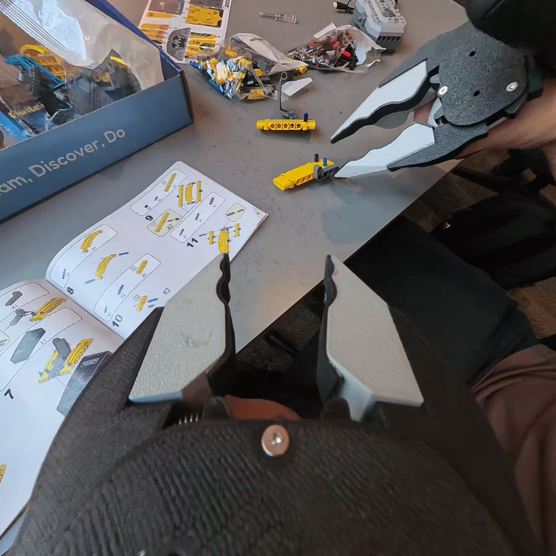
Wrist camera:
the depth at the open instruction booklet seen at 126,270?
Approximately 21.5 cm.
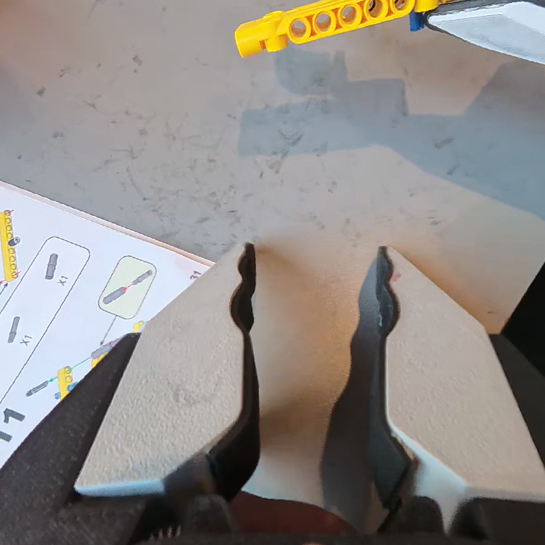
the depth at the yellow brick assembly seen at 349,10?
Approximately 12.7 cm.
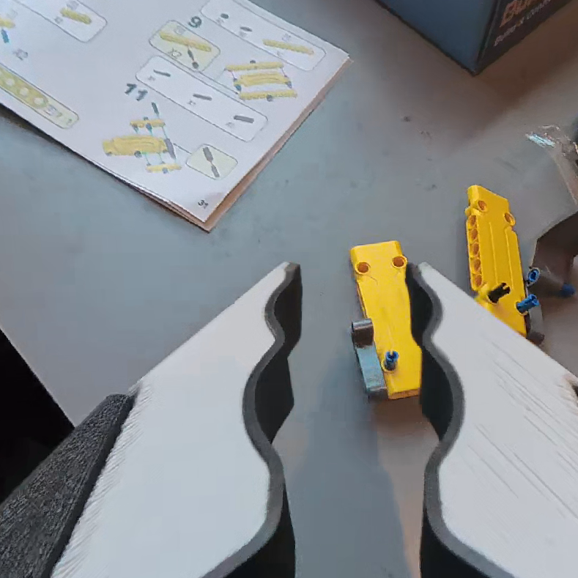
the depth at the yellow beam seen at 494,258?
Approximately 24.7 cm.
